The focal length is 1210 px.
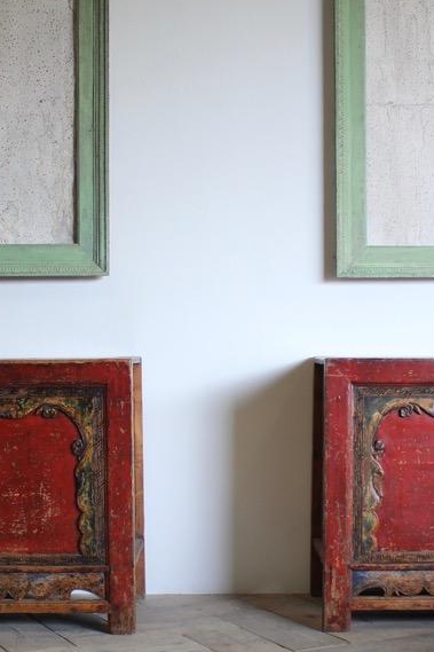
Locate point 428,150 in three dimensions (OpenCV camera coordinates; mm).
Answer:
(628, -516, 3615)

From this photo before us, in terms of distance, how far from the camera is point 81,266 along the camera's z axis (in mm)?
3562

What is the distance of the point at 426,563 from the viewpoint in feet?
10.4

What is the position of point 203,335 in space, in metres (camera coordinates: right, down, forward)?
(-0.04, 0.03, 3.62)

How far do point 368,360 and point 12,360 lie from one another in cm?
95

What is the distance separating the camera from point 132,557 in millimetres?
3164

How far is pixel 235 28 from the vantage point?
365cm

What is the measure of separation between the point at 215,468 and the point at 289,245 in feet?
2.30

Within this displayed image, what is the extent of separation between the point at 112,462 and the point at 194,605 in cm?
57

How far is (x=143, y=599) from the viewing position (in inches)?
140

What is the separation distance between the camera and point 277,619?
3273mm

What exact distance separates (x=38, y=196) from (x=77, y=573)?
3.69ft

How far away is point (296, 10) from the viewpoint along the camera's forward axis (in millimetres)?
3652

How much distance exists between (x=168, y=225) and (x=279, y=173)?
1.20 feet

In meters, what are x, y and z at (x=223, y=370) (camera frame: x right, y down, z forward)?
(0.02, 0.14, 3.63)

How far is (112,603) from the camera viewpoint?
3143mm

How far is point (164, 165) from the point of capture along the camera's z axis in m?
3.62

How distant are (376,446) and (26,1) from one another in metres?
1.66
